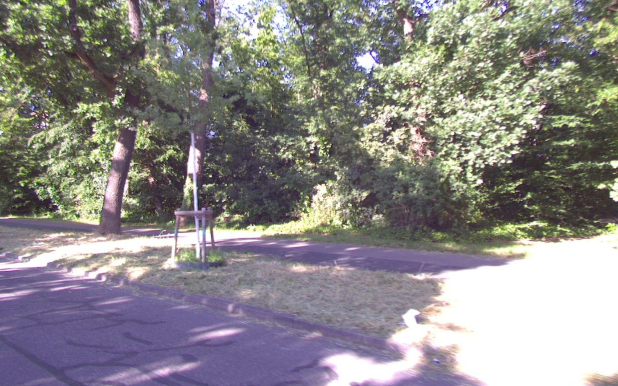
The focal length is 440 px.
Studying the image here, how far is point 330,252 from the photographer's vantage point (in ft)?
36.0

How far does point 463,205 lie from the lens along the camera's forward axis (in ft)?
46.3

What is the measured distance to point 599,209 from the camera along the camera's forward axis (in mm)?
18481

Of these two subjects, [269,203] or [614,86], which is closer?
[614,86]

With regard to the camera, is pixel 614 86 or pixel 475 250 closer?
pixel 475 250

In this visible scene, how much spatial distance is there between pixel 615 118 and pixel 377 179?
23.3 ft

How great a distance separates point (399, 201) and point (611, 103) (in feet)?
20.3

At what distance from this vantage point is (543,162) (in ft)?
69.5

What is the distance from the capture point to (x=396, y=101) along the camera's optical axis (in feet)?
58.8

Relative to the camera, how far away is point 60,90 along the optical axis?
22037 millimetres

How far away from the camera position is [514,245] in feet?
39.8

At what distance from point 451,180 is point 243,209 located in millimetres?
9262

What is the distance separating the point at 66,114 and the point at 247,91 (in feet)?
67.0

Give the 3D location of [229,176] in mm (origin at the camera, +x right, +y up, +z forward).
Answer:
(-3722, 755, 20697)

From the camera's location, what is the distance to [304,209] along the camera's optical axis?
63.5 feet

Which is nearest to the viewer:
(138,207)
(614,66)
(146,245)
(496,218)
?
(146,245)

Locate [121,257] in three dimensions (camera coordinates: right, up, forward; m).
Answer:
(-4.07, -1.37, 9.43)

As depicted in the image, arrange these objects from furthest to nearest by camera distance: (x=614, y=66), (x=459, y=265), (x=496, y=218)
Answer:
(x=496, y=218) > (x=614, y=66) > (x=459, y=265)

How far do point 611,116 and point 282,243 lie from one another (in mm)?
10361

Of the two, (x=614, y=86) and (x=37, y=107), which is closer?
(x=614, y=86)

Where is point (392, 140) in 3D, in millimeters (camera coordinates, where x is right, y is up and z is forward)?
(2918, 1830, 15919)

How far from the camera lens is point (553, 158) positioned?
786 inches

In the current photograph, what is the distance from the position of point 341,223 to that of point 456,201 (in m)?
4.51
